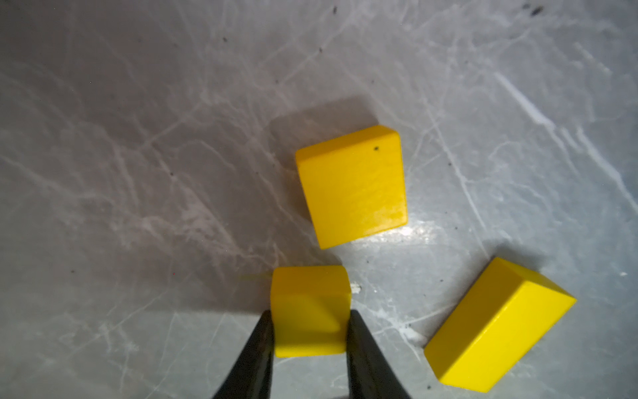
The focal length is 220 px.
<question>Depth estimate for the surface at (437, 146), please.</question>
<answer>8.0 centimeters.</answer>
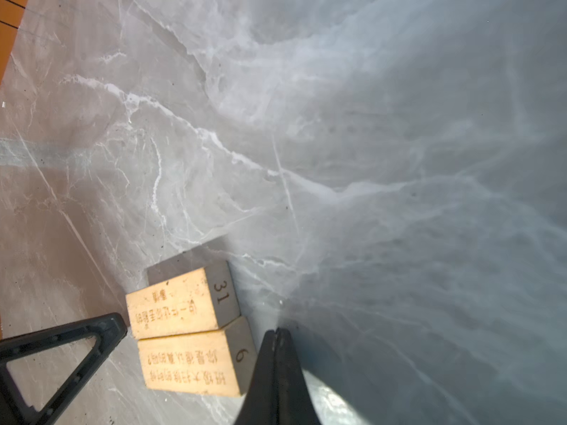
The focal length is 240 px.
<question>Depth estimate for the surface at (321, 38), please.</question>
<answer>8.3 centimeters.</answer>
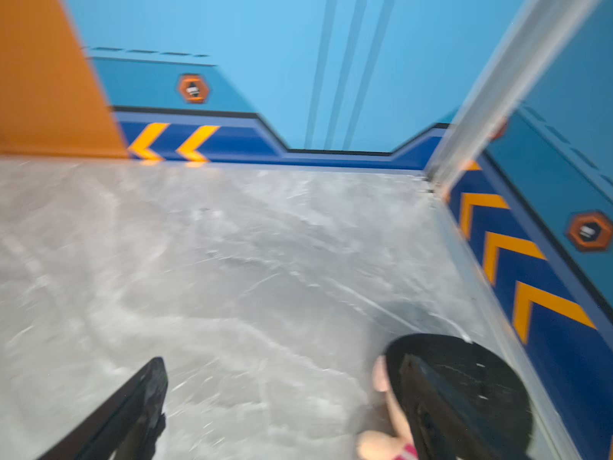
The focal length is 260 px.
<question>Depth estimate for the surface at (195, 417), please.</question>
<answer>24.4 centimeters.</answer>
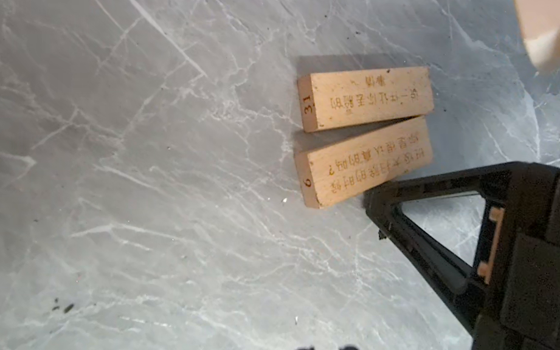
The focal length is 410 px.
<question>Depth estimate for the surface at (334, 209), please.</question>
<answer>20.6 centimeters.</answer>
